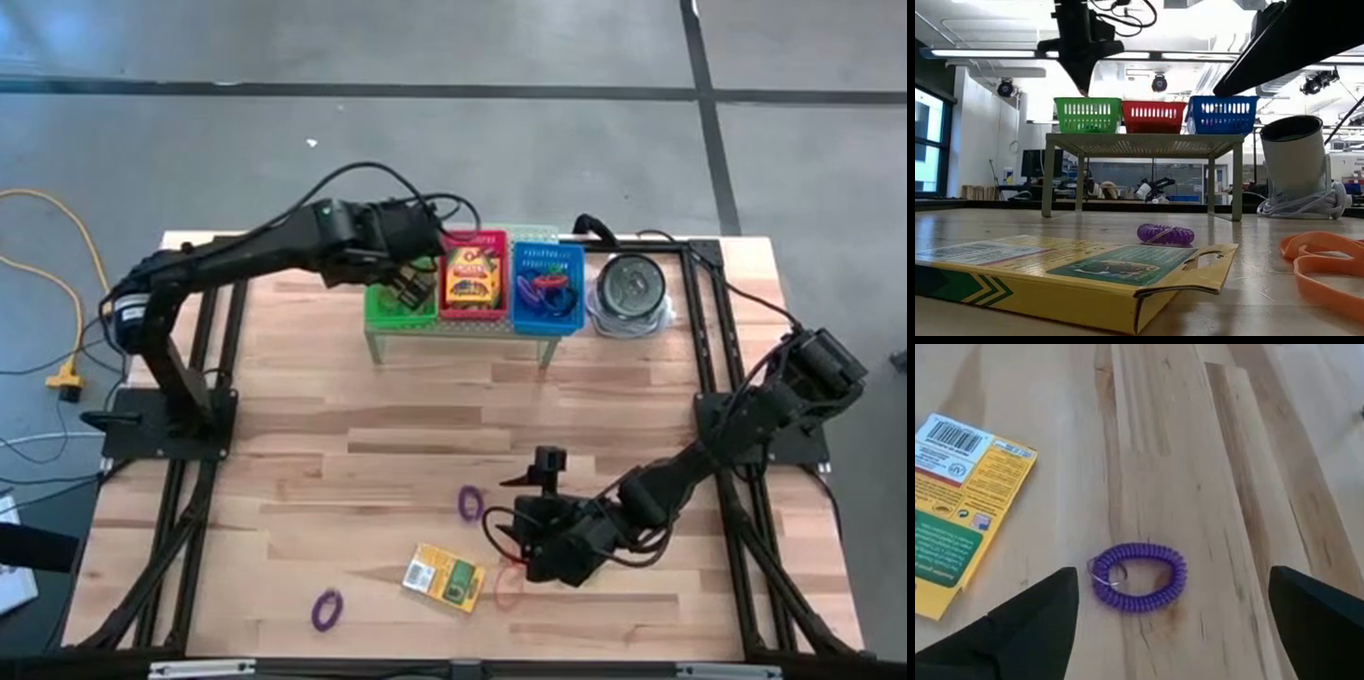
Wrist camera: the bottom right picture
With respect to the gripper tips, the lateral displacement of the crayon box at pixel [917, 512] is 5.4 in to the left.
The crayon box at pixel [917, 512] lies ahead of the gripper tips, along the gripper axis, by 3.6 in.
